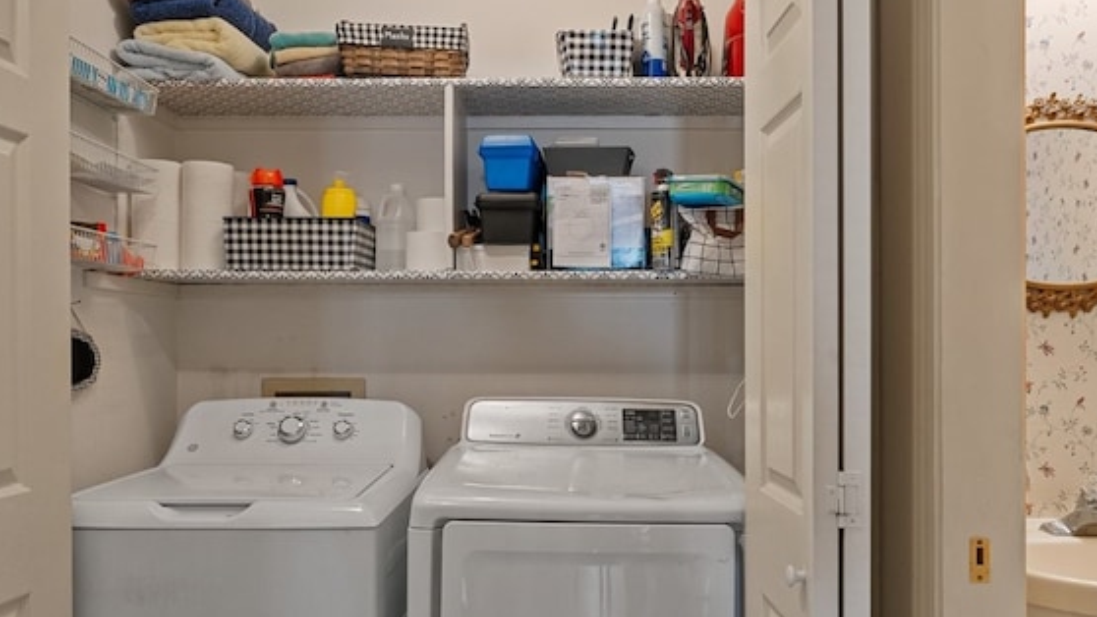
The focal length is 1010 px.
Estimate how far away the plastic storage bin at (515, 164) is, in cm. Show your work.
Edges: (480, 164), (543, 164)
Actual span ≈ 15.8 cm
Span in pixels = 543 - 480 = 63 px
Depth = focal length × actual span / span in pixels = 1010 × 15.8 / 63 = 253.3 cm
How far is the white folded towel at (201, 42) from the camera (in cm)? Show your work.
Edges: (136, 28), (269, 70)
Actual span ≈ 33.5 cm
Span in pixels = √((269 - 136)² + (70 - 28)²) = 139 px
Depth = focal length × actual span / span in pixels = 1010 × 33.5 / 139 = 243.4 cm
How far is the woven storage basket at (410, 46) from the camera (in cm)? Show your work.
Edges: (337, 49), (469, 51)
Actual span ≈ 32.6 cm
Span in pixels = √((469 - 337)² + (51 - 49)²) = 132 px
Depth = focal length × actual span / span in pixels = 1010 × 32.6 / 132 = 249.4 cm
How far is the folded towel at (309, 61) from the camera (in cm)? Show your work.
Edges: (271, 64), (340, 58)
Actual span ≈ 17.1 cm
Span in pixels = √((340 - 271)² + (64 - 58)²) = 69 px
Depth = focal length × actual span / span in pixels = 1010 × 17.1 / 69 = 250.3 cm
